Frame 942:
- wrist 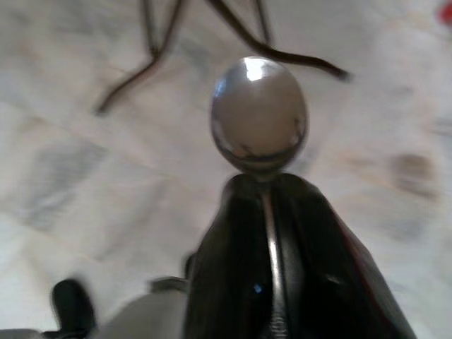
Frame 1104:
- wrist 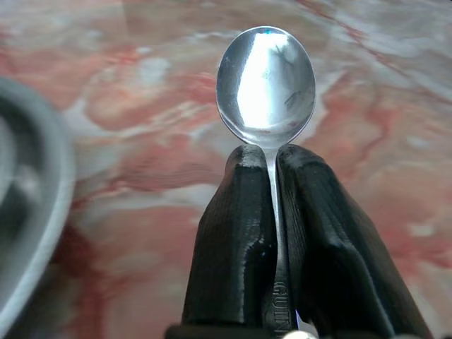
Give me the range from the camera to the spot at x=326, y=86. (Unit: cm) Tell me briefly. The camera is 22.9 centimetres from the spot at x=326, y=86.
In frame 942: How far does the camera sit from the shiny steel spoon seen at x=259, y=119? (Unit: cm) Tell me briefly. It's roughly 9.7 centimetres from the lens.
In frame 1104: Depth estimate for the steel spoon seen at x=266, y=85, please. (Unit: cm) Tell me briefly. It's roughly 11.8 centimetres from the lens.
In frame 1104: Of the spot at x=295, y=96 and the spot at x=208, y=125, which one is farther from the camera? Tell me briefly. Farther: the spot at x=208, y=125
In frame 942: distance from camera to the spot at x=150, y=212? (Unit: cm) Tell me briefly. Its depth is about 68.4 centimetres.
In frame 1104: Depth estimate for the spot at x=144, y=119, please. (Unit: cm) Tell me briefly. The camera is 18.9 centimetres from the spot at x=144, y=119.
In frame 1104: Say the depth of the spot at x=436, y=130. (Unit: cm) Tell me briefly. Maybe 19.6 centimetres.
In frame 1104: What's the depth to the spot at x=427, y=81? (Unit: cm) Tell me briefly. That's 24.8 centimetres.
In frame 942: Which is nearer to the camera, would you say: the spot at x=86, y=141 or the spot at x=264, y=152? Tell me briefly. The spot at x=264, y=152 is the nearer one.
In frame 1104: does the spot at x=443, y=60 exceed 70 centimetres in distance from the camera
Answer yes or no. No.
